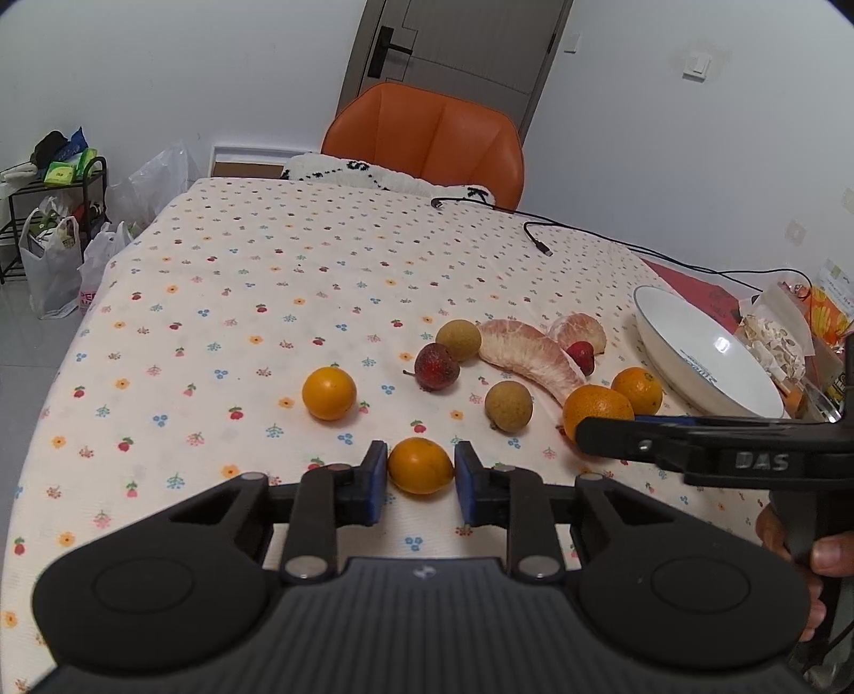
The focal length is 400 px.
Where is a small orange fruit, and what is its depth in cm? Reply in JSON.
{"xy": [419, 464], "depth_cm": 15.8}
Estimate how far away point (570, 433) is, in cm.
20.7
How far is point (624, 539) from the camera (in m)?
0.062
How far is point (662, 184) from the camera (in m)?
1.029
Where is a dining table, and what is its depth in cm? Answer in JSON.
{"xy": [224, 256], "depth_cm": 27.4}
